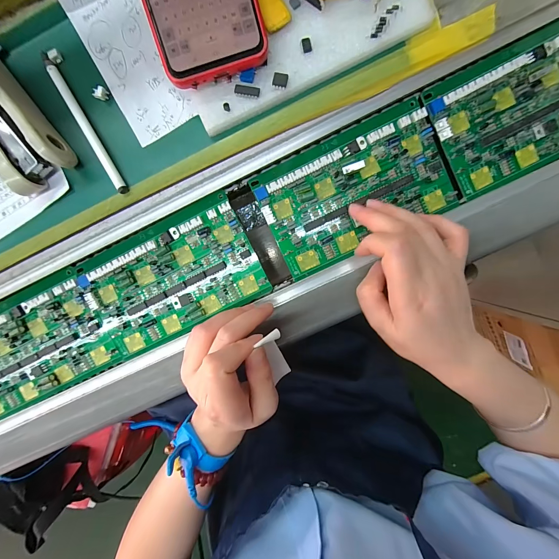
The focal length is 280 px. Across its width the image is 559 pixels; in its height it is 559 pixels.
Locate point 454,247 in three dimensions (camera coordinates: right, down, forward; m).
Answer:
(0.125, -0.023, 0.201)

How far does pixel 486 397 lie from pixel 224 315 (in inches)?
8.57

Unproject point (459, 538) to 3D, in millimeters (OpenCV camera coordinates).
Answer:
(135, 194, 210)

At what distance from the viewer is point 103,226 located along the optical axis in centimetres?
23.8

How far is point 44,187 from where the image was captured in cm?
23.1

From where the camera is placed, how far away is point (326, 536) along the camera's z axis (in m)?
0.198

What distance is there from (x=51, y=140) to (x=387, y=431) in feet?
1.505

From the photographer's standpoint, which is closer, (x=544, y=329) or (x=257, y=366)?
(x=257, y=366)

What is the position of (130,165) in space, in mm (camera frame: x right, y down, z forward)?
(-124, -95, 231)

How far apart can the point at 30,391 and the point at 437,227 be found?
38.5 cm

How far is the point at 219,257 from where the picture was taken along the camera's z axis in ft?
0.813

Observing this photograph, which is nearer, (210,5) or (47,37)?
(210,5)

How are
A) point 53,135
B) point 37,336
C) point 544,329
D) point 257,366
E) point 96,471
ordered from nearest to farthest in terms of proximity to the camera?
1. point 257,366
2. point 53,135
3. point 37,336
4. point 96,471
5. point 544,329

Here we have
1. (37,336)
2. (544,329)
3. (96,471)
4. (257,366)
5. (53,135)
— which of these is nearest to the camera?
(257,366)

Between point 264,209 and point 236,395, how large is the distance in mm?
148

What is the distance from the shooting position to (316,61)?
0.211 metres

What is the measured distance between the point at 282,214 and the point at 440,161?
13.8 centimetres

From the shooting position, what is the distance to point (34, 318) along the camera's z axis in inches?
10.08

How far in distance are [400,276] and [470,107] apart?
0.548 ft

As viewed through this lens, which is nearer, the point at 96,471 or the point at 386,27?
the point at 386,27

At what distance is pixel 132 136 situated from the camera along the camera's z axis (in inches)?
9.10

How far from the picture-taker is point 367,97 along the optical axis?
0.224 metres

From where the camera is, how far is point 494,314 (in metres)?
0.824
